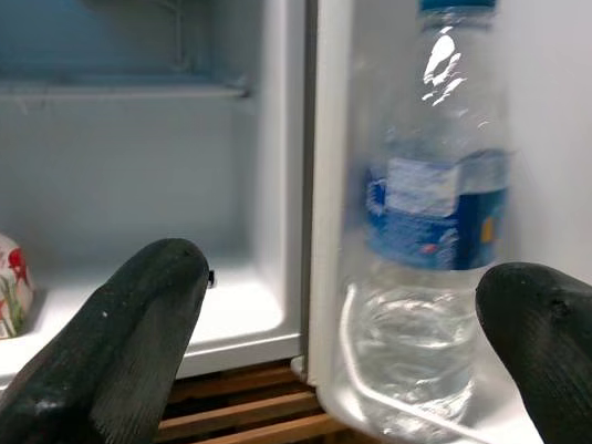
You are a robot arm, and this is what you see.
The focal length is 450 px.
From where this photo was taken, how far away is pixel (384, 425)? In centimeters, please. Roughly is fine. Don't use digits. Twenty-three centimetres.
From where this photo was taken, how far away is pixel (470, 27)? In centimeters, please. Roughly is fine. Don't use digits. Seventeen centimetres.
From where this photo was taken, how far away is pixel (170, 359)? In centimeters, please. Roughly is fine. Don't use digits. Eight centimetres.
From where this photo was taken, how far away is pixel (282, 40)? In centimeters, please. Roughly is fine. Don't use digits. Thirty-one centimetres.
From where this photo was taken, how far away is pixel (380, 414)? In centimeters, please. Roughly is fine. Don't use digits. Twenty-three centimetres.
